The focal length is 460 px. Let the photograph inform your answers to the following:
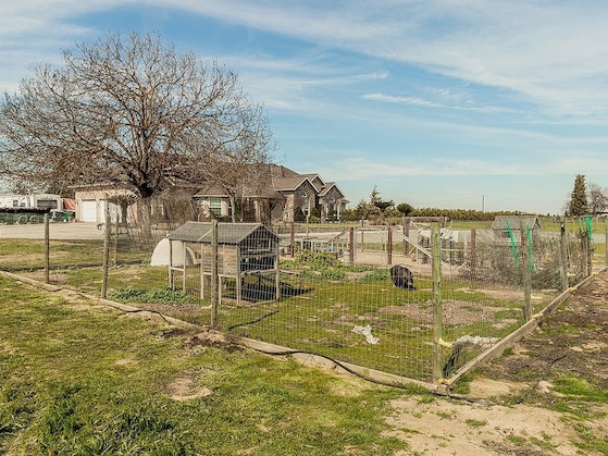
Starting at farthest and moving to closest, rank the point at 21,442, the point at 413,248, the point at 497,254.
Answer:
the point at 413,248 > the point at 497,254 > the point at 21,442

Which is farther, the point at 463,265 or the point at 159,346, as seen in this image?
the point at 463,265

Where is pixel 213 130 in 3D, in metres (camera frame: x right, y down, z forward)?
(-4.01, -4.35, 20.55)

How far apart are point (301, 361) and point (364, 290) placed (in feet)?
19.1

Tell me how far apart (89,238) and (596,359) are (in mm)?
22464

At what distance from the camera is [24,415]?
13.6 ft

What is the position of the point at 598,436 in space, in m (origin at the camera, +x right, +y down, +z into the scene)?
(2.41, 1.71, 3.74)

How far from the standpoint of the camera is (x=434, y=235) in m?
5.02

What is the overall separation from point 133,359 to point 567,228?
10.4 meters

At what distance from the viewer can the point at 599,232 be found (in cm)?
1791

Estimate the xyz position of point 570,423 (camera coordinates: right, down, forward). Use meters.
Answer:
(2.31, 1.70, 3.95)

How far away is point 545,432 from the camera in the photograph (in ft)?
12.5

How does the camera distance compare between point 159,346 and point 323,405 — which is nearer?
point 323,405

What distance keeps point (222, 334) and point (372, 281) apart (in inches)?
256

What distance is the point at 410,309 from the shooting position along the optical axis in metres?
8.84

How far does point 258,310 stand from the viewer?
28.0 feet

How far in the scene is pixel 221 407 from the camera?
14.1ft

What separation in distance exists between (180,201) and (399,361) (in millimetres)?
15181

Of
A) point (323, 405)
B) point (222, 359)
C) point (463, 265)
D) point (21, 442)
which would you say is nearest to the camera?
point (21, 442)

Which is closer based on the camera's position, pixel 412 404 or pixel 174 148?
pixel 412 404

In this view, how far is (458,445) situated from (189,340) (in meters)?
4.11

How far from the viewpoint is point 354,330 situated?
7180mm

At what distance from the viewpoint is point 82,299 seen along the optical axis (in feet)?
30.8
